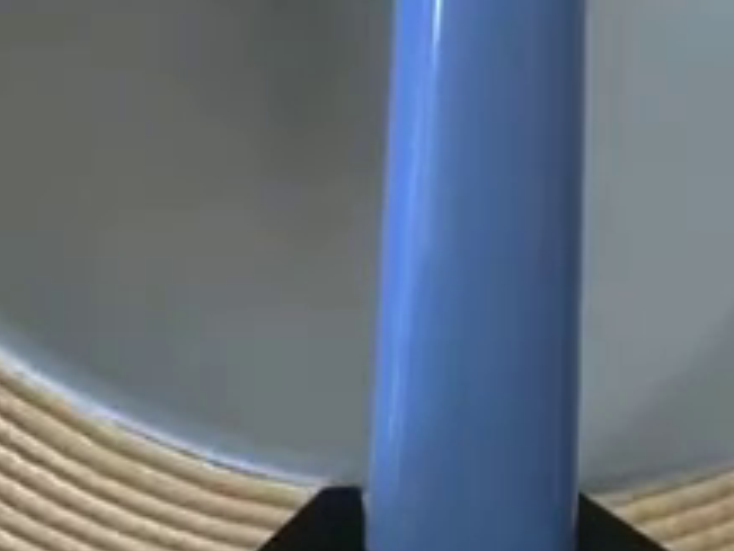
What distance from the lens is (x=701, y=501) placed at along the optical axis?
194 mm

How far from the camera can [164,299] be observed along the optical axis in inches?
4.74

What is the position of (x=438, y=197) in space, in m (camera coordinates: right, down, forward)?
(0.005, -0.006, 0.084)

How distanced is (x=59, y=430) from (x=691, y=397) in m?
0.12

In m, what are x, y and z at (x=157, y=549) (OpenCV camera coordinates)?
(-0.039, 0.050, 0.197)

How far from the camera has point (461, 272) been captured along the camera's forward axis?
8.3cm

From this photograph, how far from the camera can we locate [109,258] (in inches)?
4.76

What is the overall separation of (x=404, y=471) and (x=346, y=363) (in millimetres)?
37

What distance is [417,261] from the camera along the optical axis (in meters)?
0.09

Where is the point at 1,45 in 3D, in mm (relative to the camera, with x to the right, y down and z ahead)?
(-41, -25, 124)

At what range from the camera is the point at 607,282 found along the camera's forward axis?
0.12 m

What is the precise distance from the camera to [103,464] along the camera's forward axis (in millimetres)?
192

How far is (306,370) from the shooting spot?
0.389ft

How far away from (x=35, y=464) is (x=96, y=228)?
0.09 metres

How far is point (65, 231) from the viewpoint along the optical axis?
0.12 meters
